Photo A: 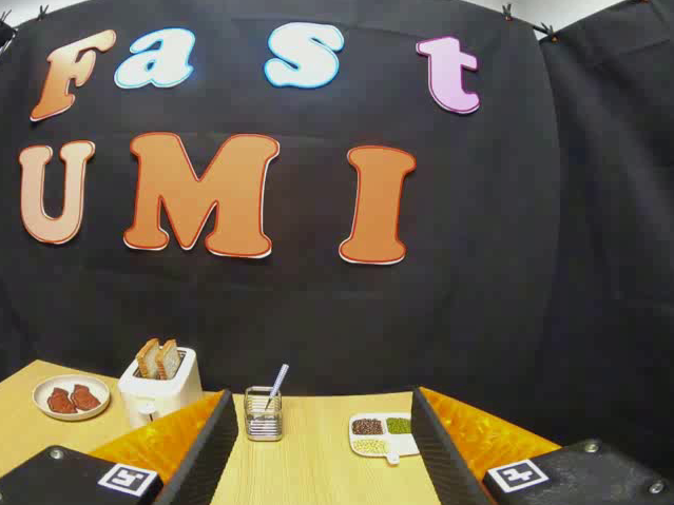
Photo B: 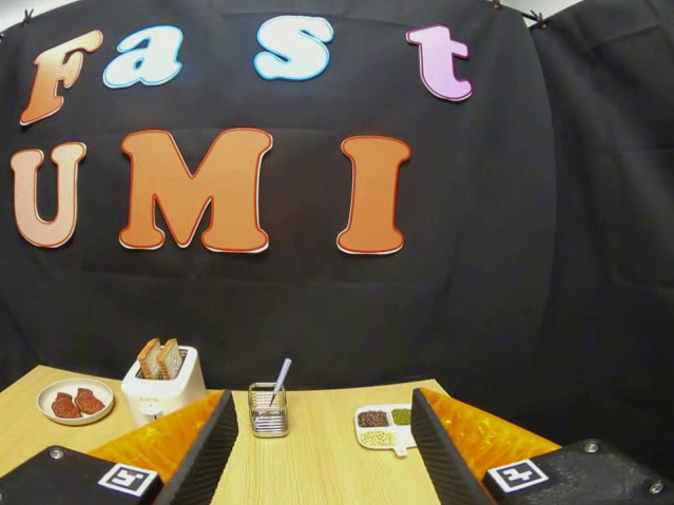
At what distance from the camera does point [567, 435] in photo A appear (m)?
Roughly 0.676 meters

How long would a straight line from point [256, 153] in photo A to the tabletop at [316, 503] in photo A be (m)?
Roughly 0.769 meters

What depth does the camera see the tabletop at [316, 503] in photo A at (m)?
Roughly 0.379 meters

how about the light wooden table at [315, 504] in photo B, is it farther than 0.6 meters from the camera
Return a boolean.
False

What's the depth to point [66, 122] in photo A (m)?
Roughly 0.651 meters

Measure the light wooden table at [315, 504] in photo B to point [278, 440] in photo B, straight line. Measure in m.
Roughly 0.200 meters

